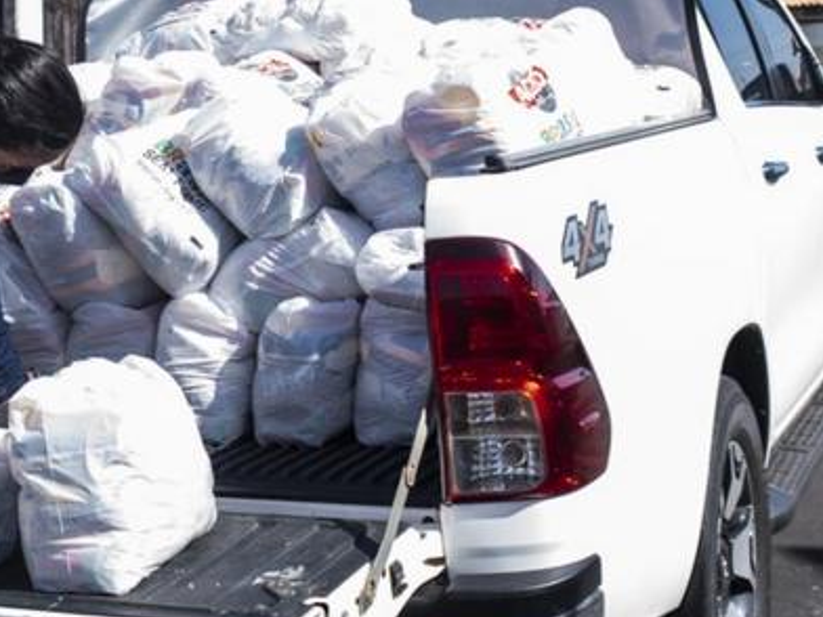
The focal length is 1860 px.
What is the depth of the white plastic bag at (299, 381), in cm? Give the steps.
Opposite edges: (306, 297), (306, 447)
True size ~ 32.7 cm
Size in the image = 447 - 297 = 150 px
Distance from the camera = focal length * true size / size in the image = 1860 * 32.7 / 150 = 405.5 cm
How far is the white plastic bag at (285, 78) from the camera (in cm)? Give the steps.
Opposite edges: (251, 55), (320, 94)
True size ~ 21.5 cm
Size in the image = sqrt((320 - 251)**2 + (94 - 55)**2) = 79 px
Distance from the camera = focal length * true size / size in the image = 1860 * 21.5 / 79 = 506.2 cm
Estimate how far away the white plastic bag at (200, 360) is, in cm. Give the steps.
Opposite edges: (168, 302), (247, 433)
True size ~ 34.3 cm
Size in the image = sqrt((247 - 168)**2 + (433 - 302)**2) = 153 px
Distance from the camera = focal length * true size / size in the image = 1860 * 34.3 / 153 = 417.0 cm
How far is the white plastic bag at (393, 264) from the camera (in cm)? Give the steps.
Opposite edges: (411, 227), (412, 311)
True size ~ 17.8 cm
Size in the image = sqrt((412 - 411)**2 + (311 - 227)**2) = 84 px
Distance from the camera = focal length * true size / size in the image = 1860 * 17.8 / 84 = 394.1 cm
